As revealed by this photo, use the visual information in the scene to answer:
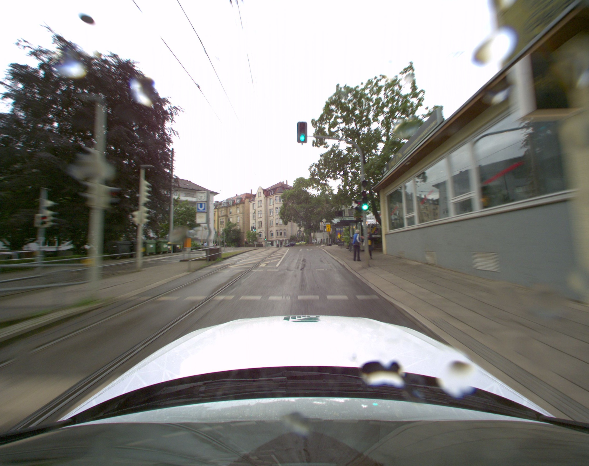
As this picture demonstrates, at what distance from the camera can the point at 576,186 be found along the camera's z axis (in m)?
3.86

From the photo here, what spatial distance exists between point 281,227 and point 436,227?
64.9 m

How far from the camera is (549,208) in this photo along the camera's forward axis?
14.2 feet

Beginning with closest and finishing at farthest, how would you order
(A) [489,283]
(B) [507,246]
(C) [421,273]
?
(B) [507,246] < (A) [489,283] < (C) [421,273]

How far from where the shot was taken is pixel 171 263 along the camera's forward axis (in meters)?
15.6

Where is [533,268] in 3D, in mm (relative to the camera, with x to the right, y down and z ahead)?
(4992, 770, 4678)

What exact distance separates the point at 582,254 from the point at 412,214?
653 cm

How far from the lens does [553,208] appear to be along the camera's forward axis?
4.26m

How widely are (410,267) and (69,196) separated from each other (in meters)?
25.0

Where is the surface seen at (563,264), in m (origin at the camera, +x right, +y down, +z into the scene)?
(4.97, 0.61, 4.14)

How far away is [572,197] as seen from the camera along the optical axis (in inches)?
154

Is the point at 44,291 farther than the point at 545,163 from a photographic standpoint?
Yes

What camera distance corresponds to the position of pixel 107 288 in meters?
7.62

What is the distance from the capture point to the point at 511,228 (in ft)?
16.9

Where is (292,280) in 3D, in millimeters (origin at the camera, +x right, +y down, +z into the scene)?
(-213, 1705, 7792)

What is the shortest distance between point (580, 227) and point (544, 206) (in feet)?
2.38

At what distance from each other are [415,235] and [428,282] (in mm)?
3886

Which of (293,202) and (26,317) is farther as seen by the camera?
(293,202)

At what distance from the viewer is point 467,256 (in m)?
6.59

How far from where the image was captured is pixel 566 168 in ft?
13.0

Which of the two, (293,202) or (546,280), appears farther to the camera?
(293,202)

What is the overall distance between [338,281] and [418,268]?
335 cm

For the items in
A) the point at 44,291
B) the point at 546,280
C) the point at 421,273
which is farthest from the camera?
the point at 44,291
